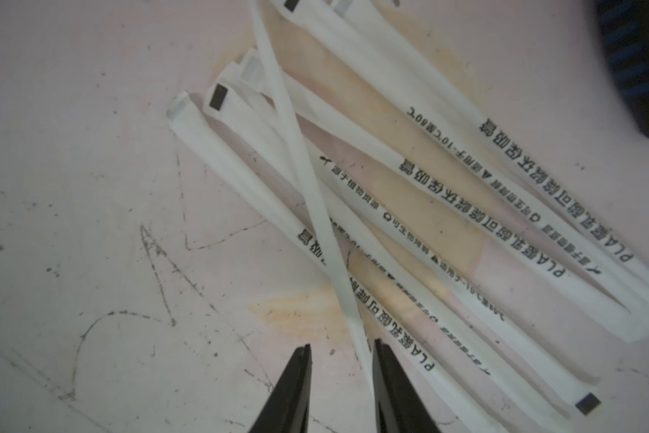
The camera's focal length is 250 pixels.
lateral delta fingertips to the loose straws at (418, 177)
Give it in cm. right 3.7 cm
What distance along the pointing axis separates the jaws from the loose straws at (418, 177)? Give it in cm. approximately 5.2 cm
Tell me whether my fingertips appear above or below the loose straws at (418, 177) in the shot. below
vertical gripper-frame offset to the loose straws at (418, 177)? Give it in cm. up 5.2 cm
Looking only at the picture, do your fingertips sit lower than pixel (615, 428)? no
